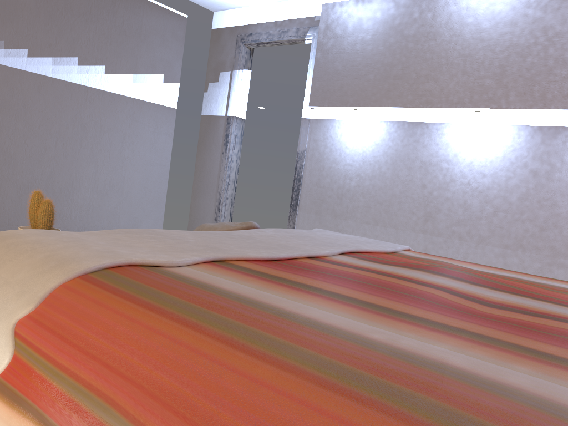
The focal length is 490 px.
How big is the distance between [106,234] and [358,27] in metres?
2.97

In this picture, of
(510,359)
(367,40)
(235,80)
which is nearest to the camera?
(510,359)

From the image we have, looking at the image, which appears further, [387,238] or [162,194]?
[162,194]

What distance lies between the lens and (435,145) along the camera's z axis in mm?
3618

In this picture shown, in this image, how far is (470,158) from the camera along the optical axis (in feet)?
11.4

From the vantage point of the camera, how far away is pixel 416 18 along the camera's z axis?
138 inches

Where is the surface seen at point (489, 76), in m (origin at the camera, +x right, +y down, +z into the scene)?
(1.33, -0.88, 3.18)

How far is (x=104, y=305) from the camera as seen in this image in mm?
912

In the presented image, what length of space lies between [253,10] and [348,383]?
4.69m

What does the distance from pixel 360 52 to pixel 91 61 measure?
2.25 meters

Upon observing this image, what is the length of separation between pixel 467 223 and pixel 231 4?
3.11 m

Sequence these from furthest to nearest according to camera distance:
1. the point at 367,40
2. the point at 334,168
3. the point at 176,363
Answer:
the point at 334,168, the point at 367,40, the point at 176,363

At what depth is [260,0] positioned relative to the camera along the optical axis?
4619mm

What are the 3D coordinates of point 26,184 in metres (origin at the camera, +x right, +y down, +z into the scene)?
(-2.04, -0.22, 3.89)

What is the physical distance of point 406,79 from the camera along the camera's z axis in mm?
3538

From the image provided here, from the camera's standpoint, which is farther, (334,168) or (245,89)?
(245,89)

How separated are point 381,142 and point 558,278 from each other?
1.57 metres

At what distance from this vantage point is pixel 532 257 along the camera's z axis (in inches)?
126

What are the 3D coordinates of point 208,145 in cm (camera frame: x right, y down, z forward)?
(-79, -70, 512)

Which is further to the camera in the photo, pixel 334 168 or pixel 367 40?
pixel 334 168

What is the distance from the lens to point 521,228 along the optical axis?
10.6ft

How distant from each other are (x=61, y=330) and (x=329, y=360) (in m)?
0.51

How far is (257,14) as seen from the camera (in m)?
4.75
